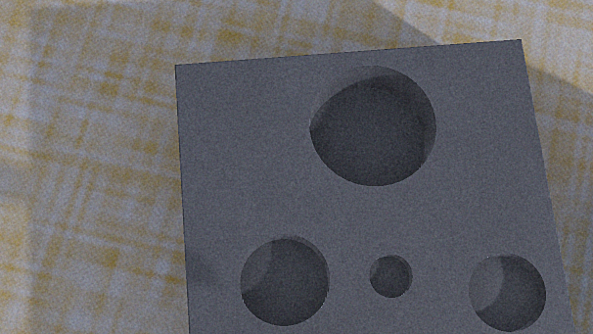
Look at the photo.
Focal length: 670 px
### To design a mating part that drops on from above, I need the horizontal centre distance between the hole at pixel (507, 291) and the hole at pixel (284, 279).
7 centimeters

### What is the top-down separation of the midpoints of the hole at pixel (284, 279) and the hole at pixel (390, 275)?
3 centimeters

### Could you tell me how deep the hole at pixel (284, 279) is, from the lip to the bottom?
1 centimeter

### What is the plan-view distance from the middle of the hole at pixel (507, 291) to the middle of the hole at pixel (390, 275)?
4 centimeters

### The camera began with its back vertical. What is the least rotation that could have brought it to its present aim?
74 degrees

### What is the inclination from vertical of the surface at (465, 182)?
90 degrees

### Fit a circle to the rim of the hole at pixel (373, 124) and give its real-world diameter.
4 centimeters

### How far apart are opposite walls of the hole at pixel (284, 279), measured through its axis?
3 centimeters

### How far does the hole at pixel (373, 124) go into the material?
2 centimeters

